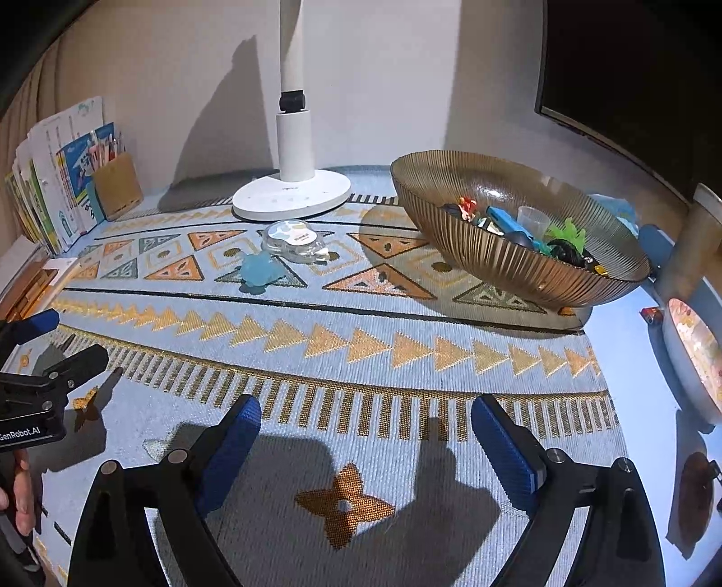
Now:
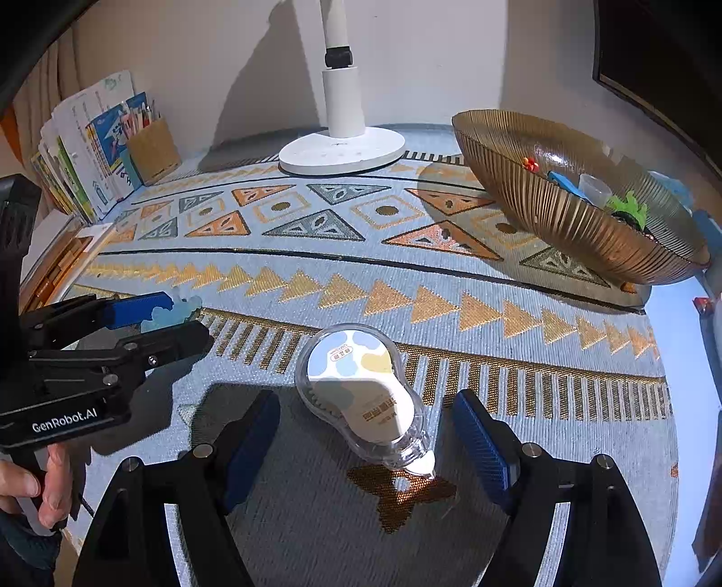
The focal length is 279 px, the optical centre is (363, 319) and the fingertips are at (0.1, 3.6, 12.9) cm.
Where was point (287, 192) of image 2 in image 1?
[238, 238]
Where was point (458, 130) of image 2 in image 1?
[395, 176]
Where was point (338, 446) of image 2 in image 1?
[285, 475]
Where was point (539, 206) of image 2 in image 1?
[465, 247]
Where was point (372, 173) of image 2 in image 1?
[318, 218]
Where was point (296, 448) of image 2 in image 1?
[248, 476]
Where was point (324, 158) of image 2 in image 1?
[274, 203]
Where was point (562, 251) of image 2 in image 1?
[495, 285]
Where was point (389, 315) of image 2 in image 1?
[327, 357]
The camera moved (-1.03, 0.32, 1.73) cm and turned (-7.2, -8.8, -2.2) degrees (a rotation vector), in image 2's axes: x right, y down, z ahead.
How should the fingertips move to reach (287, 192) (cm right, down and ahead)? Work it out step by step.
Same point in image 1: (238, 238)
Lens distortion: too large to triangulate
Estimated depth ≈ 25.2 cm
Right of the camera ≈ -7.7 cm
Down from the camera ≈ -12.8 cm
From the fingertips = (right, down, depth) - fingertips = (-7.7, -12.8, 25.2) - (0.1, 3.6, 12.9) = (-7.8, -16.4, 12.3) cm
Would the fingertips close on that exact spot? no
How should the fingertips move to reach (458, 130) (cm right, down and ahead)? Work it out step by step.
Same point in image 1: (395, 176)
Lens distortion: too large to triangulate
Estimated depth ≈ 15.8 cm
Right of the camera ≈ 6.8 cm
Down from the camera ≈ -13.6 cm
From the fingertips = (right, down, depth) - fingertips = (6.8, -13.6, 15.8) - (0.1, 3.6, 12.9) = (6.7, -17.2, 2.9) cm
Would the fingertips close on that exact spot? no
